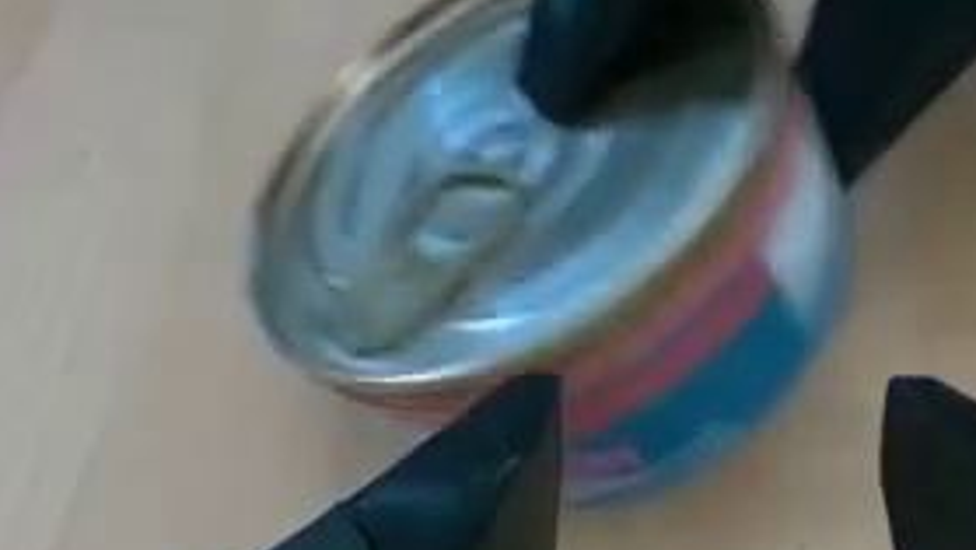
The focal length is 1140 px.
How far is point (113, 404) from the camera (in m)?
0.19
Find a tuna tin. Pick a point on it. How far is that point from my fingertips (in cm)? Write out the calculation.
Where the fingertips would meet: at (723, 433), depth ≈ 11.0 cm
Tuna tin: at (613, 253), depth ≈ 13.5 cm
Forward = object depth − fingertip depth = 13.5 − 11.0 = 2.5 cm
Right of the fingertips ≈ -1.1 cm
Down from the fingertips ≈ -1.7 cm
Total distance = √(forward² + right² + down²) = √(2.5² + (-1.1)² + (-1.7)²) = 3.2 cm
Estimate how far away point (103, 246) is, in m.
0.21
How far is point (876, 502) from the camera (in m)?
0.18
